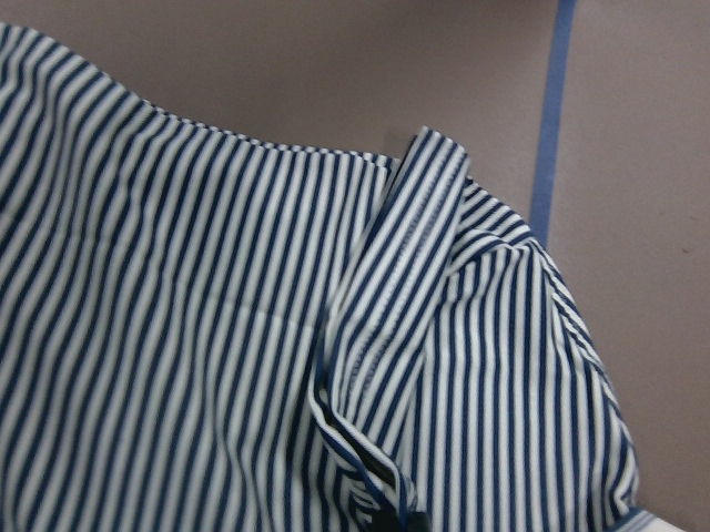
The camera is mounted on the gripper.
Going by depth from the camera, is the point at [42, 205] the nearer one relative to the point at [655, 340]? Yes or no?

Yes

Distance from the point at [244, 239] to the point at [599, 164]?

Approx. 0.179 meters

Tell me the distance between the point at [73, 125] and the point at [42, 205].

Approx. 0.034 meters

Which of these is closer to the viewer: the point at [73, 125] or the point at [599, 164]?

The point at [73, 125]

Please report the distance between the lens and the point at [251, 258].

Approx. 0.195 meters

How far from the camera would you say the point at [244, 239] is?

Approx. 0.197 meters

